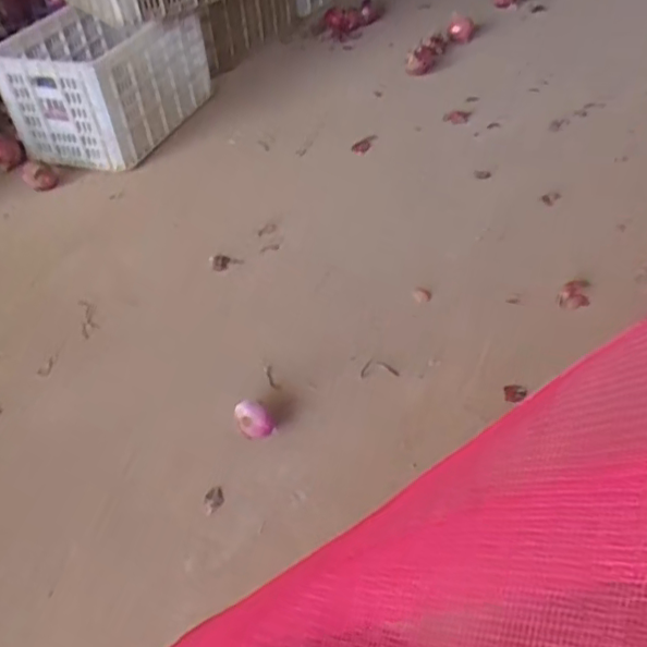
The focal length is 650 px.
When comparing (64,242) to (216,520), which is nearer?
(216,520)

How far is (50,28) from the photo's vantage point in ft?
5.540

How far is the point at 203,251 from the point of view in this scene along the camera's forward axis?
1382mm

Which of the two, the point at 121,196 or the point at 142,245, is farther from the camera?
the point at 121,196

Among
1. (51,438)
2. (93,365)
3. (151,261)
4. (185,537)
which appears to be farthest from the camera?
(151,261)

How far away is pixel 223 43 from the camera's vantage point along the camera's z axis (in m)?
1.973

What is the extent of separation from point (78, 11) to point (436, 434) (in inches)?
58.80

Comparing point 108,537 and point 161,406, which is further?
point 161,406

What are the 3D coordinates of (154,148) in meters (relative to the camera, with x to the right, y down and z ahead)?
(-0.439, -0.453, 1.694)

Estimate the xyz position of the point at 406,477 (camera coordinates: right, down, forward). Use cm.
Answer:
(12.6, 23.3, 98.9)

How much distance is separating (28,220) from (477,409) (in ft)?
3.676

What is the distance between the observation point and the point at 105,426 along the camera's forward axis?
1.080 m

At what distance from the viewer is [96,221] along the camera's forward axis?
4.996ft

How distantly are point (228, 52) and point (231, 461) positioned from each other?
1.446 m

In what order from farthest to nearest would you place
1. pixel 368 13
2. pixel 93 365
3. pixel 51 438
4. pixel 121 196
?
pixel 368 13 → pixel 121 196 → pixel 93 365 → pixel 51 438

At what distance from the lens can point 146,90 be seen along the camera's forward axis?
1.640 metres

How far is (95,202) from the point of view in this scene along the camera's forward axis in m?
1.571

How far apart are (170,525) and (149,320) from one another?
443 mm

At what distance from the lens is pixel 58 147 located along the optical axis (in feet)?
5.443

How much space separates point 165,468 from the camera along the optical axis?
39.69 inches

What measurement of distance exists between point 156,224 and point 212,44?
27.64 inches

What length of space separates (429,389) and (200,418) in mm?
380

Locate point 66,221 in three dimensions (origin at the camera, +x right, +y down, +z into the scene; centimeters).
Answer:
(-59.5, -23.6, 151.5)
